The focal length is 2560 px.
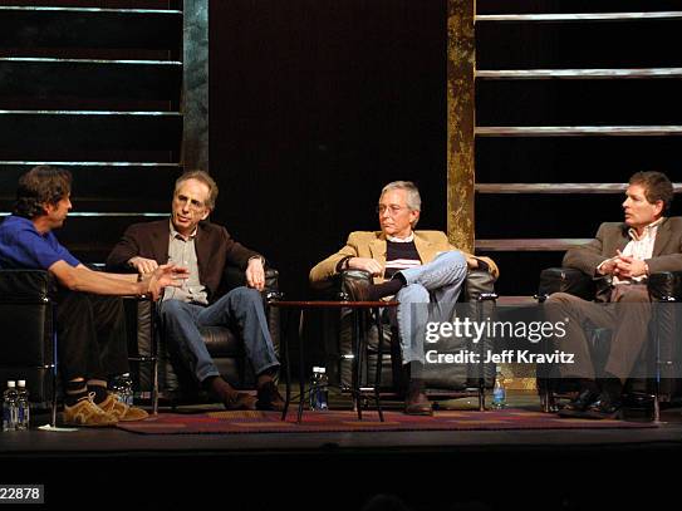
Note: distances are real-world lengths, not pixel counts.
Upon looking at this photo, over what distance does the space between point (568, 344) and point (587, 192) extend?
3.10 meters

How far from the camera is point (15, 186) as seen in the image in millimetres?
13952

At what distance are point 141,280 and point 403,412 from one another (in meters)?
1.31

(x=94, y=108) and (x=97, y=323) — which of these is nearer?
(x=97, y=323)

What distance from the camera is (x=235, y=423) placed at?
1012 centimetres

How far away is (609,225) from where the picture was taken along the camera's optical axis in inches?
479

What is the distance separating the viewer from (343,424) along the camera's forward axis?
394 inches

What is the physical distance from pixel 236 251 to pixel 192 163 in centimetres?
185

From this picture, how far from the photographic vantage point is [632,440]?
8.94 meters

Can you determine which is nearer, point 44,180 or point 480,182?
point 44,180

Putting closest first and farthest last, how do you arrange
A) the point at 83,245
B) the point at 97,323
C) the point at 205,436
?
the point at 205,436
the point at 97,323
the point at 83,245

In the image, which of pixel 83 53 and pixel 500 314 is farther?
pixel 83 53

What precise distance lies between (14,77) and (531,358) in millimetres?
3490

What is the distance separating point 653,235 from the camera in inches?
463

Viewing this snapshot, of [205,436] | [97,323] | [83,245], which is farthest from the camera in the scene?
[83,245]

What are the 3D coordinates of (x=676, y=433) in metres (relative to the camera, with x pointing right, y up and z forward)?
(1.22, -0.65, 9.35)

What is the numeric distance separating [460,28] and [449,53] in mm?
151

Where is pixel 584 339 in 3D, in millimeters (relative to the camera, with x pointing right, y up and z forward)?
(1056, -365, 11105)

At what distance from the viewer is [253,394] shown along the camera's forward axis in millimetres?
12490

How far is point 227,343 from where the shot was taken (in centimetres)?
1146

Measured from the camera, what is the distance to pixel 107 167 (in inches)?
553

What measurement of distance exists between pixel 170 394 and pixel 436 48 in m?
6.30

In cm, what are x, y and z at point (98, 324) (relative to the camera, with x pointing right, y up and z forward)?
(-103, -29, 1091)
